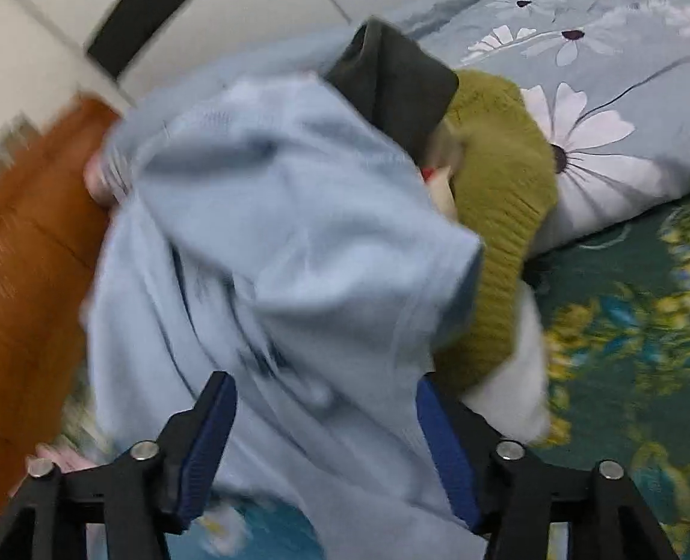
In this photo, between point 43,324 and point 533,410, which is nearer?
point 533,410

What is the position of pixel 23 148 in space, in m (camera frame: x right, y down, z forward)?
(-1.323, -0.553, 1.014)

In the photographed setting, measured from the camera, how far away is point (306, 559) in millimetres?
269

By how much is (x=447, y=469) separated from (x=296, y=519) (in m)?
0.299

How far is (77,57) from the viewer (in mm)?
1269

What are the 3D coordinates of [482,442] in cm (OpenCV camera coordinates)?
(3.3, 3.8, 7.6)

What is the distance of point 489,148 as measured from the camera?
26.7 cm

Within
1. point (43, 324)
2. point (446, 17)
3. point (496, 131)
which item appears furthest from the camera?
point (43, 324)

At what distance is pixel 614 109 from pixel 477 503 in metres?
0.381

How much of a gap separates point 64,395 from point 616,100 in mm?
1401

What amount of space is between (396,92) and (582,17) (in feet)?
1.643

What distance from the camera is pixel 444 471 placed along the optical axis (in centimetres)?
8.2

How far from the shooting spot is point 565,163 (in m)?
0.280

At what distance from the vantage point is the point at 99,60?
132.6cm

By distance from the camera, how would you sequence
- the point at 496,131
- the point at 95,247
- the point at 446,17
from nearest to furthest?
1. the point at 496,131
2. the point at 446,17
3. the point at 95,247

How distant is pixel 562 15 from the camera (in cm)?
43.0

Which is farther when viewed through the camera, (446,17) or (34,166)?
(34,166)

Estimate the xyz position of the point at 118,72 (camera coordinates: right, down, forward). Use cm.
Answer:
(-113.7, -106.7, 139.1)

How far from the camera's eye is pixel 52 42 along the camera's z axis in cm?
113.3

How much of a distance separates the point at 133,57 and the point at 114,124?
0.414 metres

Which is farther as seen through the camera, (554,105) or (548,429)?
(554,105)

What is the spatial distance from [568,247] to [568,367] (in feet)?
0.371

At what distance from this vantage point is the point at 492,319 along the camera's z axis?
223 millimetres
